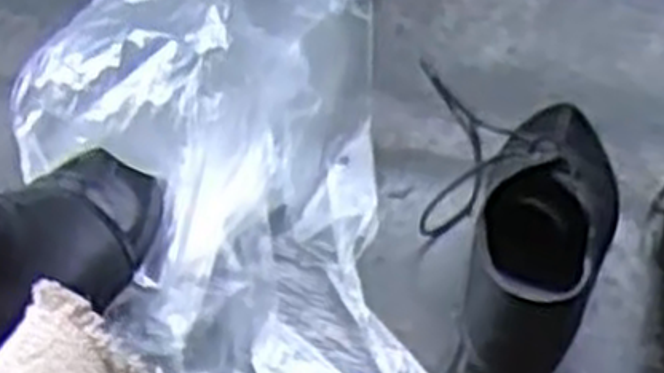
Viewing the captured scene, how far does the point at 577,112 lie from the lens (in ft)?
2.57

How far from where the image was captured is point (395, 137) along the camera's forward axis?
802 millimetres

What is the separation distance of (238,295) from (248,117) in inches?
4.00

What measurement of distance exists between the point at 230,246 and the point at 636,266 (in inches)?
9.57

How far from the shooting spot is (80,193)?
28.09 inches

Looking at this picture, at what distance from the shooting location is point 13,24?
2.706 feet

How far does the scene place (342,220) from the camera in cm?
73.8

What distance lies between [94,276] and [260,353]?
10.3cm

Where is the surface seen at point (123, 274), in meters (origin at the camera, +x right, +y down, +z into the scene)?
(-0.119, 0.051, 0.715)

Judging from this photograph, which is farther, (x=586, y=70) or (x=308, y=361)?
(x=586, y=70)

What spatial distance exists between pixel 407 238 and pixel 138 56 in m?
0.20

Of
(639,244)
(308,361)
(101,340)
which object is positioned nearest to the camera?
(101,340)

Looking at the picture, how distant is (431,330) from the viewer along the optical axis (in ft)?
2.42

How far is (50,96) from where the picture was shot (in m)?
0.73

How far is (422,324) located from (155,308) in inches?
6.15

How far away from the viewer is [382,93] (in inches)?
31.94

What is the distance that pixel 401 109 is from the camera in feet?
2.65

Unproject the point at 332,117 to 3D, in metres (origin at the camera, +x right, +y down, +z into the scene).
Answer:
(0.000, -0.042, 0.776)

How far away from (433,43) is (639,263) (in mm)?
192

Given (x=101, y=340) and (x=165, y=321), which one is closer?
(x=101, y=340)

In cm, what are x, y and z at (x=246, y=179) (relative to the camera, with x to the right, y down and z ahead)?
(-4.8, -0.4, 70.5)

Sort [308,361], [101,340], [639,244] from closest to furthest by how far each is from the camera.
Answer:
[101,340]
[308,361]
[639,244]

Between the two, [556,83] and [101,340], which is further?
[556,83]
